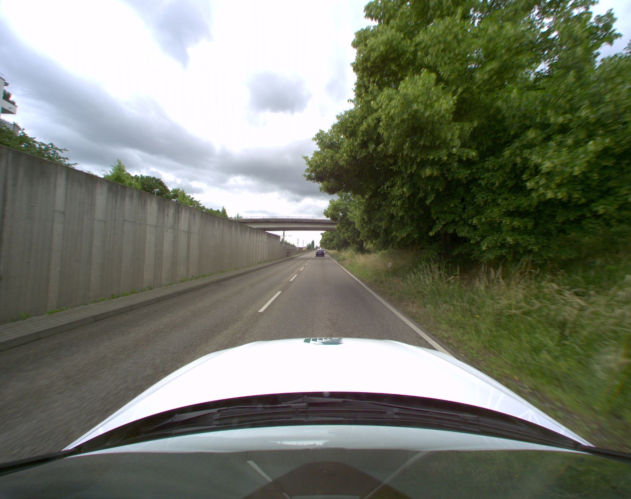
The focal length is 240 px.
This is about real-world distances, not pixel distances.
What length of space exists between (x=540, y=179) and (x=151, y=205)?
10676 millimetres

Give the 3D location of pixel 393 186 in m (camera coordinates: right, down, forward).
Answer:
(2.08, -1.72, 6.63)

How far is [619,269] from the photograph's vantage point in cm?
395

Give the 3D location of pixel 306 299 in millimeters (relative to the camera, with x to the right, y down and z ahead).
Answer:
(-401, 1555, 7204)

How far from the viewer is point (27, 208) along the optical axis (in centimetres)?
481

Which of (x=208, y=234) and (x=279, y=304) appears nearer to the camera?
(x=279, y=304)

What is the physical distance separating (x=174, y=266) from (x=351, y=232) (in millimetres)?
16027

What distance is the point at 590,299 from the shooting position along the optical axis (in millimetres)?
3283

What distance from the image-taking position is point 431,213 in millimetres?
6436

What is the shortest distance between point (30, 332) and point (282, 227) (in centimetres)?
3443

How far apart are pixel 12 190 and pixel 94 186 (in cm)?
169

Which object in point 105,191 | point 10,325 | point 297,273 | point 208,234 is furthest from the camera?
point 297,273

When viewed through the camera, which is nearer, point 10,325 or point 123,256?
point 10,325

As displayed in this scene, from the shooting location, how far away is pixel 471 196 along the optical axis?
19.8 ft

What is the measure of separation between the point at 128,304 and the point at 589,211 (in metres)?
10.4

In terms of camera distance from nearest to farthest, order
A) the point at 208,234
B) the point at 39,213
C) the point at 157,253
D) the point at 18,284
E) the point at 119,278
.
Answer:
the point at 18,284, the point at 39,213, the point at 119,278, the point at 157,253, the point at 208,234

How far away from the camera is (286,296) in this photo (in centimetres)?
777

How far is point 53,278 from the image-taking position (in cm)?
532

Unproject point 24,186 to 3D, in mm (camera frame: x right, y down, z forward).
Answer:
(-5984, -1243, 4788)

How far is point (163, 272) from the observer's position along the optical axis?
904 centimetres

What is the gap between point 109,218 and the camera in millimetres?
6694

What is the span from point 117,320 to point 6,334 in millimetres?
1524
